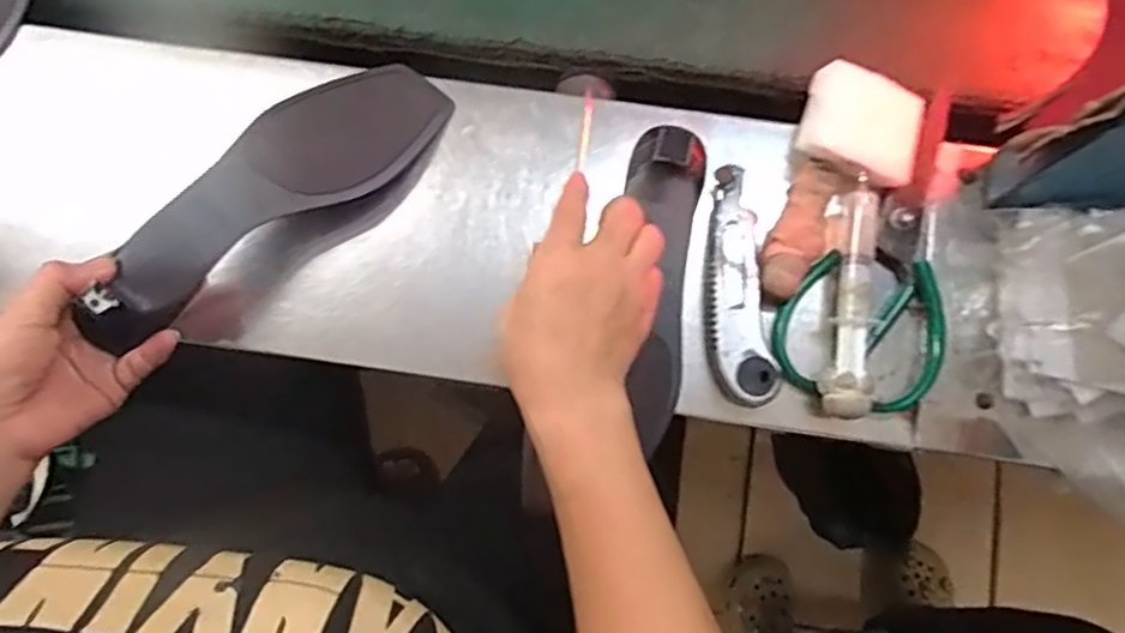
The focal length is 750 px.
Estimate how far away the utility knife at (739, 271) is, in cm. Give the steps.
Edge pixels: (717, 168), (756, 406)
Actual size across the view ≈ 14.7 cm
Size in the image = √((756 - 717)² + (406 - 168)²) = 241 px
Distance = focal length · actual size / size in the image = 750 · 14.7 / 241 = 45.7 cm
